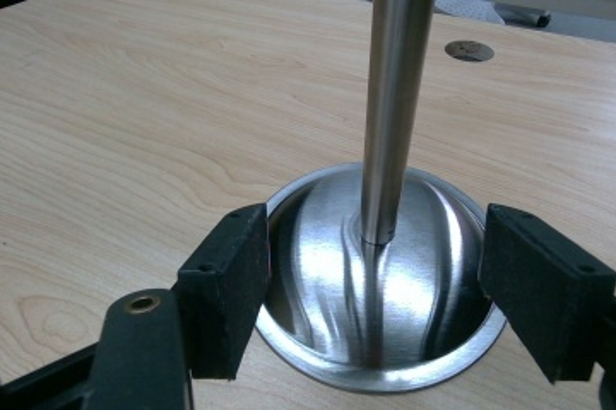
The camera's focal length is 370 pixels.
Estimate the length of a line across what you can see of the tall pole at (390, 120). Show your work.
Real size ~ 1.7 cm
Edges: (367, 119), (413, 122)
Size in the image = sqrt((413 - 367)**2 + (122 - 119)**2) = 46 px
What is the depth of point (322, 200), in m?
0.225
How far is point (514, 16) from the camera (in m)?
1.760
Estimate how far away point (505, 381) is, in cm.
16.0
